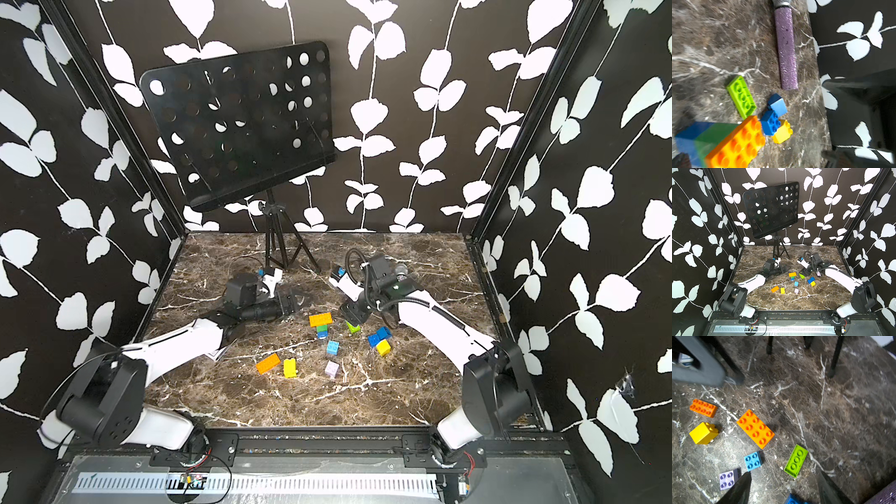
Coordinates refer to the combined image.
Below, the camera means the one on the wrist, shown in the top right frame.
From the camera's viewpoint, the farther of the surface at 867,153 and the surface at 700,19 is the surface at 867,153.
The surface at 719,84 appears at a camera distance of 0.251 metres.
For the surface at 861,118 versus the green-and-blue stem at 703,138, closer to the camera is the green-and-blue stem at 703,138.
Between the surface at 726,106 and the surface at 771,156, the one lying at greater depth is the surface at 771,156.
The green-and-blue stem at 703,138 and the surface at 867,153 sit about 0.722 metres from each other.
Measured from the camera, the surface at 724,66 is 0.262 metres away.
The Euclidean distance from the surface at 700,19 to the surface at 771,156 measures 0.277 metres.
